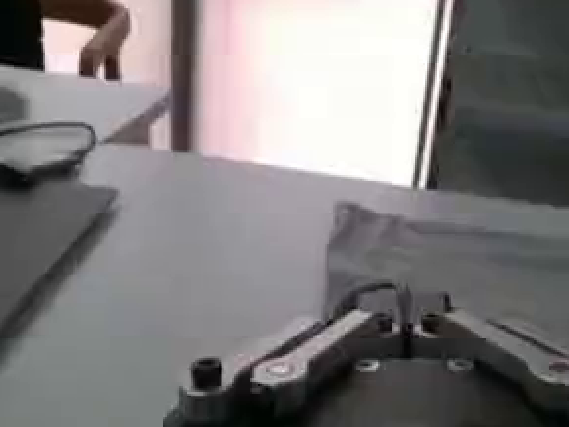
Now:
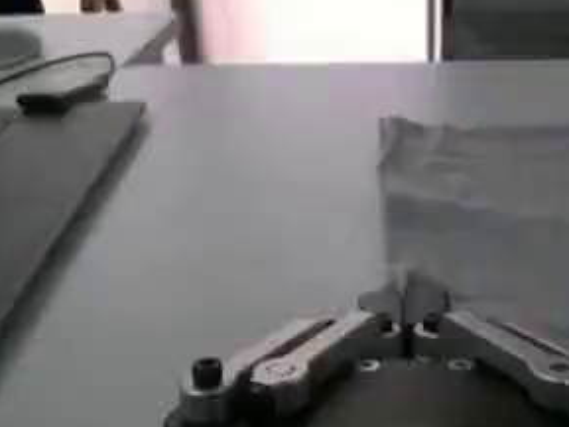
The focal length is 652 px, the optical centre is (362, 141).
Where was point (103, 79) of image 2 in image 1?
[79, 156]
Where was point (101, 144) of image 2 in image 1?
[60, 233]
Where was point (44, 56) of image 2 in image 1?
[26, 117]
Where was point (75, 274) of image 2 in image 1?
out of view
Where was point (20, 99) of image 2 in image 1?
out of view
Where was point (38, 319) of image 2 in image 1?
out of view
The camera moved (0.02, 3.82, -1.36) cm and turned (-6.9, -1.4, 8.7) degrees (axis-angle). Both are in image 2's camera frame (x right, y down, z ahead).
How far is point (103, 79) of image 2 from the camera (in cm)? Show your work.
Same point in image 1: (79, 156)
Lens distortion: small
Without the rotation = (79, 156) rotated by (6.9, 1.4, -8.7) degrees = (97, 119)
Disparity in y = 119 - 79 = 40 px
Pixels from centre = 119 - 141 = -22 px
Depth = (focal length * move down - pixels from centre * move ahead) / disparity = (652 * 3.82 - (-22) * (-1.36)) / 40 = (2490.64 - 29.92) / 40 = 2460.72 / 40 = 61.5 cm
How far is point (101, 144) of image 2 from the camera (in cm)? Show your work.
Same point in image 1: (60, 233)
Lens distortion: small
Without the rotation = (60, 233) rotated by (6.9, 1.4, -8.7) degrees = (94, 196)
Disparity in y = 196 - 144 = 52 px
Pixels from centre = 196 - 141 = 55 px
Depth = (focal length * move down - pixels from centre * move ahead) / disparity = (652 * 3.82 - 55 * (-1.36)) / 52 = (2490.64 - (-74.8)) / 52 = 2565.44 / 52 = 49.3 cm
